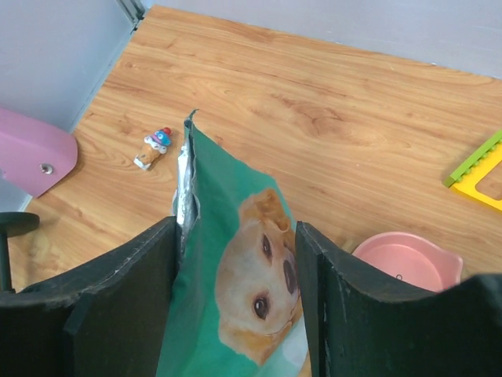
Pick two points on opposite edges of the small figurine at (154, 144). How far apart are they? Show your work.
True size ≈ 7.9 cm
Opposite edges: (135, 163), (170, 131)
Apparent size = √((170 − 135)² + (163 − 131)²) = 47 px
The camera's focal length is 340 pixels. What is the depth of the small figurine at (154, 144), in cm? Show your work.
Depth = focal length × true size / apparent size = 340 × 7.9 / 47 = 57.1 cm
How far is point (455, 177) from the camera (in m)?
0.440
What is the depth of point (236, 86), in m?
0.596
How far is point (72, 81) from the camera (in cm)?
66.4
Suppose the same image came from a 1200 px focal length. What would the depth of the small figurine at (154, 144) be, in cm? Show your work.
Depth = focal length × true size / apparent size = 1200 × 7.9 / 47 = 201.7 cm
